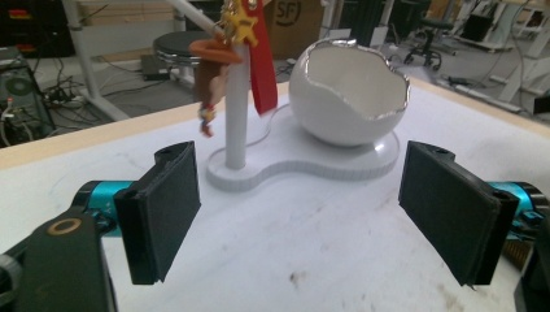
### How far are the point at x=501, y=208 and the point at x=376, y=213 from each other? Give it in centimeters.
Approx. 21.3 cm.

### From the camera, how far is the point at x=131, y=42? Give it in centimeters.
Approx. 157.1 cm.

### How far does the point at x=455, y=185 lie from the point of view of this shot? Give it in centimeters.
Approx. 7.8 cm.

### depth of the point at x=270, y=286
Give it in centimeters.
Approx. 20.0 cm.

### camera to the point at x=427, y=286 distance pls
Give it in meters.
Approx. 0.212 m.

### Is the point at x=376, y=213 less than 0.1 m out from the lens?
No.

